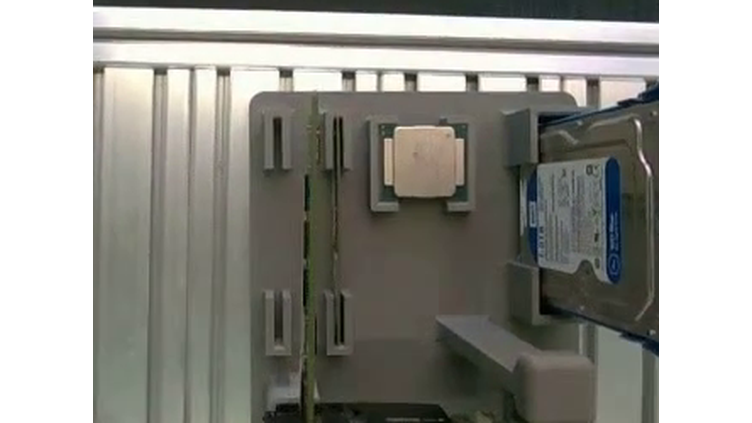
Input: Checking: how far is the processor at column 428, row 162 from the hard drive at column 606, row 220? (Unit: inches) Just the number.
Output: 4.6
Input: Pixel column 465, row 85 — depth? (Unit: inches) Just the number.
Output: 17.5
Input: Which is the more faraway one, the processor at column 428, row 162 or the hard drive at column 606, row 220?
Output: processor
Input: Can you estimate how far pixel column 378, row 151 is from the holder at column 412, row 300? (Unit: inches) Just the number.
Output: 3.8
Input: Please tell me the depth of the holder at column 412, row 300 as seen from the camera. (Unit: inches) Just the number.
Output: 16.8
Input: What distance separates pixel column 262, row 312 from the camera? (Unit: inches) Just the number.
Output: 16.1
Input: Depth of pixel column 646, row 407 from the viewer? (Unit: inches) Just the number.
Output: 18.4
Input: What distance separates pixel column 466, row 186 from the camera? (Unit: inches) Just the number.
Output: 16.6
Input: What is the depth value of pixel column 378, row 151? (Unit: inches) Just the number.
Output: 16.2
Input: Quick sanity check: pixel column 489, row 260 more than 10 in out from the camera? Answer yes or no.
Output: yes
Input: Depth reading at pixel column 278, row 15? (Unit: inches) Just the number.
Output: 16.4
